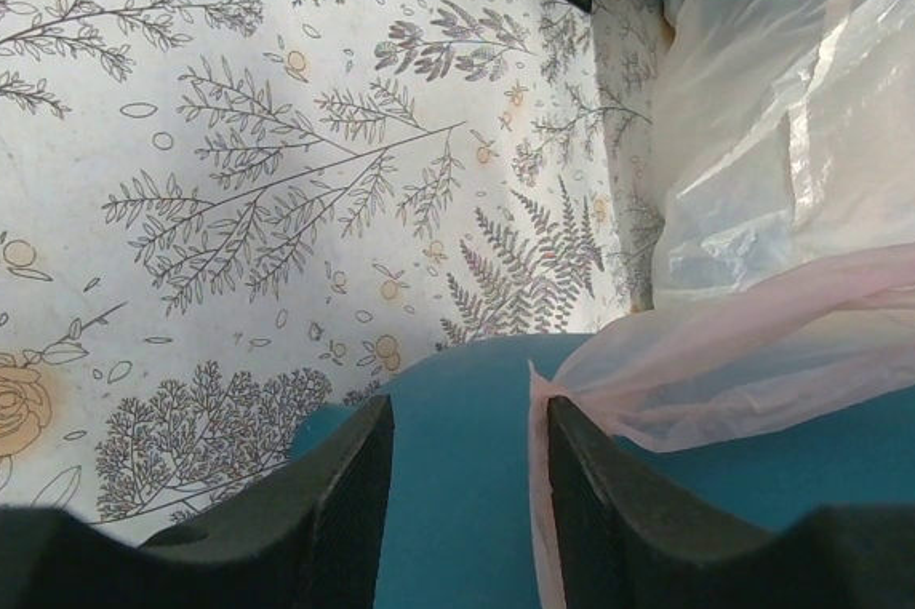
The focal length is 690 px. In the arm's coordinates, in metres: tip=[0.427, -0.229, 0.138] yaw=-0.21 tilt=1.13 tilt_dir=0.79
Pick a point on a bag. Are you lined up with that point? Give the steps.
Bag: at (890, 48)
Spot straight below the gripper: (195, 369)
Offset right in the image ≈ 0.299 m
Offset up in the image ≈ 0.160 m
Image right, in the arm's axes = (cos(yaw), sin(yaw)) = (cos(-0.21), sin(-0.21)) = (0.978, -0.208)
Image up, in the arm's axes = (-sin(yaw), cos(yaw)) = (0.208, 0.978)
Move = offset right · image right + offset up · image up = 0.299 · (0.978, -0.208) + 0.160 · (0.208, 0.978) = (0.326, 0.094) m
Goal = tip + move = (0.427, -0.229) + (0.326, 0.094) = (0.753, -0.135) m
Distance to move = √(0.326² + 0.094²) = 0.339 m
Lined up (within 0.02 m)? 0.339 ≥ 0.02, so no
